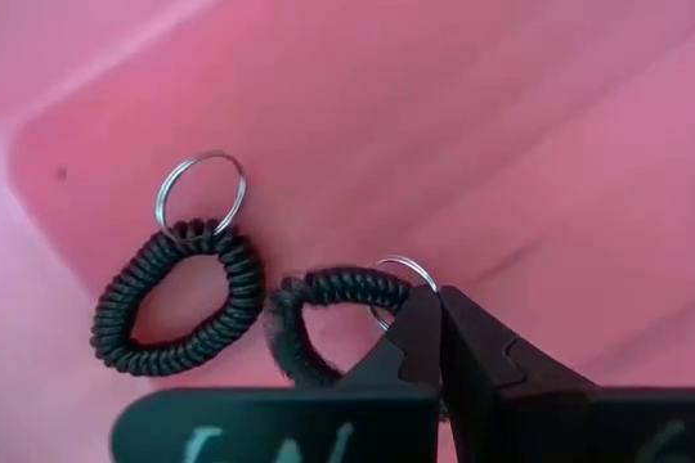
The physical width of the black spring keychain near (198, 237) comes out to 36 mm.
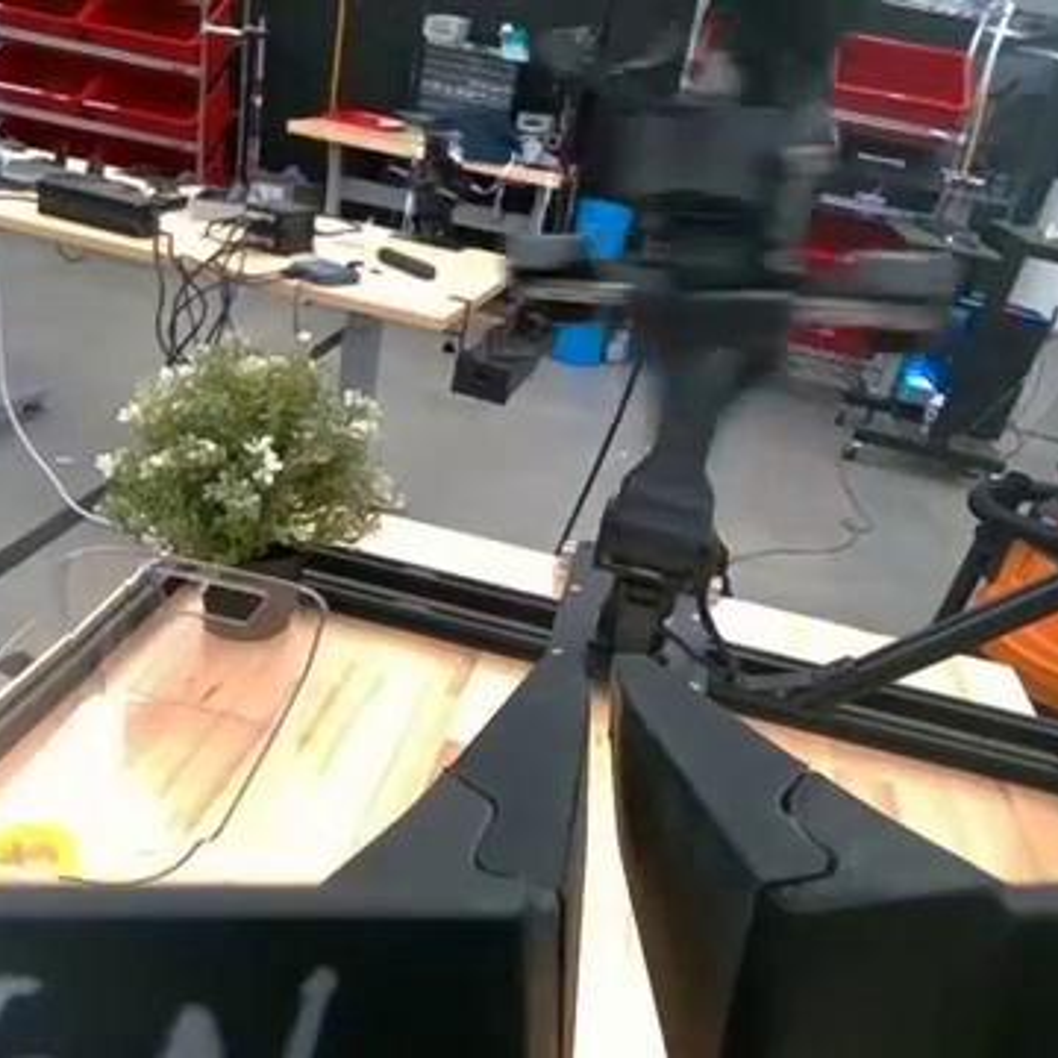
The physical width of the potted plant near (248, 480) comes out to 181 mm.
